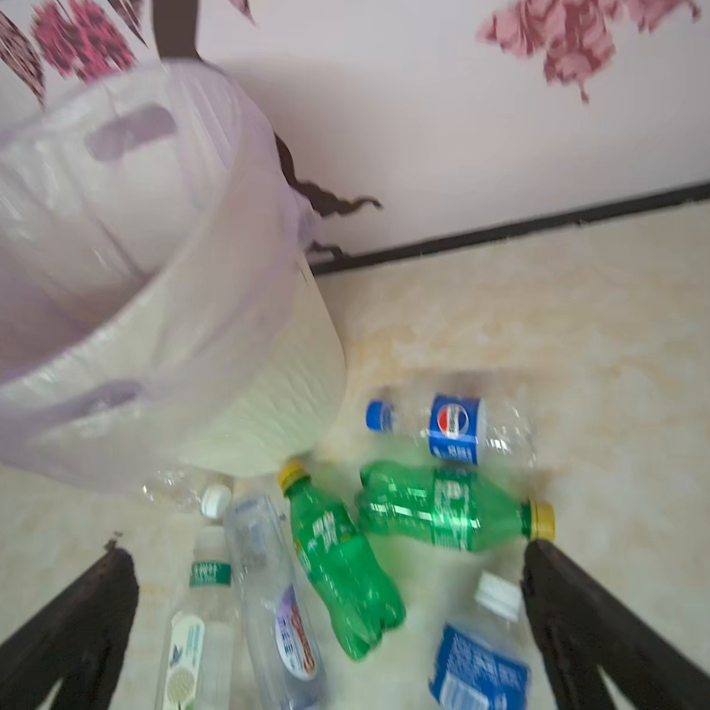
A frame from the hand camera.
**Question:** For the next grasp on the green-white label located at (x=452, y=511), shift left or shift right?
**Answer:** Right, I think.

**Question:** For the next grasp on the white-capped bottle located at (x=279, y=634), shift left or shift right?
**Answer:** Left, I think.

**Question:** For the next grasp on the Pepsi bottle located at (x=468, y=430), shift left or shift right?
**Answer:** Right, I think.

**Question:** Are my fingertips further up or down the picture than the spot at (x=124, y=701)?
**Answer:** The fingertips are further up in the picture.

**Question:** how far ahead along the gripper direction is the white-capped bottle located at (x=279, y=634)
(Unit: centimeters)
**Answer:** 12.8cm ahead.

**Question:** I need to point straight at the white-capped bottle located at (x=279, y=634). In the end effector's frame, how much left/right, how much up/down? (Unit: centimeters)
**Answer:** It's 3.7cm to the left and 26.3cm down in the gripper's frame.

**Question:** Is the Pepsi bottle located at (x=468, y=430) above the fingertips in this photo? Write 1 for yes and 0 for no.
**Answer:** 1.

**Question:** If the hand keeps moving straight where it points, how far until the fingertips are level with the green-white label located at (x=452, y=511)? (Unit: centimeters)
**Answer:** Approx. 16.5cm.

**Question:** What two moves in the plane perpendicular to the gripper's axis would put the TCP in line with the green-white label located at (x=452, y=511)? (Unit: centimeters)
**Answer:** The in-plane displacement from the gripper axis to the green-white label located at (x=452, y=511) amounts to 10.4cm to the right and 17.4cm down.

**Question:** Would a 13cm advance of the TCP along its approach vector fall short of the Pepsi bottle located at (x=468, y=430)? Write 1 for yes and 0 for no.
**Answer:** 1

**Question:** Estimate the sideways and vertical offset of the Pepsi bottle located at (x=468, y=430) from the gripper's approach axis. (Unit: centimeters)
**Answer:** The in-plane displacement from the gripper axis to the Pepsi bottle located at (x=468, y=430) amounts to 12.6cm to the right and 13.6cm down.

